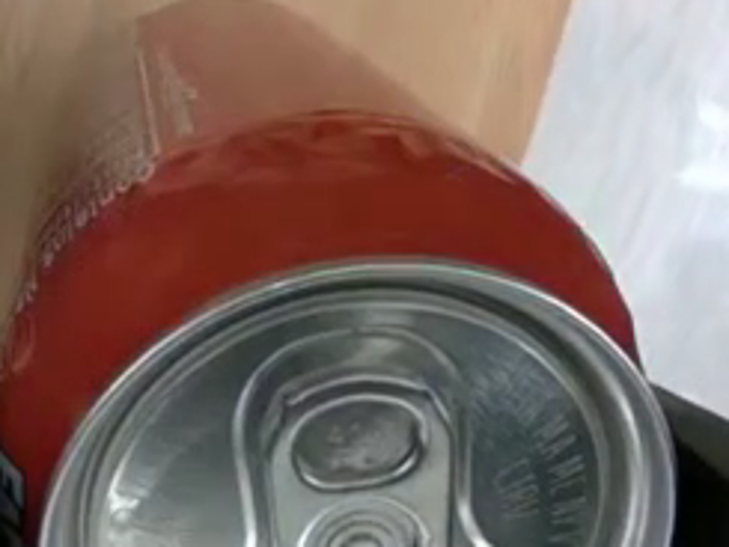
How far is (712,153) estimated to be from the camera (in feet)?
1.38

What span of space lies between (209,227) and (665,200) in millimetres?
365

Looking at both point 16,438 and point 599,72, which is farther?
point 599,72

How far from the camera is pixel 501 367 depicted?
3.33 inches

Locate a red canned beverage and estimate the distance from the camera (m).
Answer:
(337, 486), 0.083 m

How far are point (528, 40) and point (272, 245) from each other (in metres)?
0.16

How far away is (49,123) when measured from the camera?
186 millimetres

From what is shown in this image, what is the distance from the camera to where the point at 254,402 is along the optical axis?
0.256 ft

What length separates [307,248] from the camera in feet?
0.25

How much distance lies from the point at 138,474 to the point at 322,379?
0.02 m

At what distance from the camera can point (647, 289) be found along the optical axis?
0.42 m

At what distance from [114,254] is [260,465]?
2.2cm

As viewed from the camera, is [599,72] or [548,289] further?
[599,72]

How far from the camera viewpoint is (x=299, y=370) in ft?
0.26

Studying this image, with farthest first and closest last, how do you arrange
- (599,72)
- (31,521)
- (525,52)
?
1. (599,72)
2. (525,52)
3. (31,521)

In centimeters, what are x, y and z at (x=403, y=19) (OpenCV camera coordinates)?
(0.7, -5.4, 20.9)

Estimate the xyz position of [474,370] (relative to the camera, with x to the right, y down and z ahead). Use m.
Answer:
(0.009, 0.008, 0.084)

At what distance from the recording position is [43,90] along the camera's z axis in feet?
0.61
